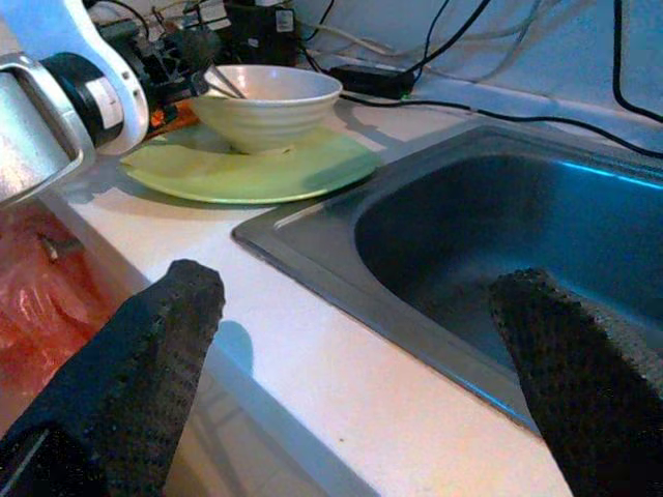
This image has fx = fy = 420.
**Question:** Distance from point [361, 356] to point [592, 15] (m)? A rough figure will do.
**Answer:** My estimate is 0.50 m.

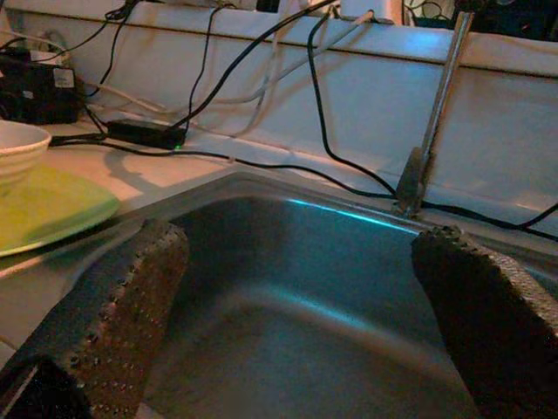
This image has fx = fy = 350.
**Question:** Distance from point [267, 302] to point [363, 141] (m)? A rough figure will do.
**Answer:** My estimate is 0.27 m.

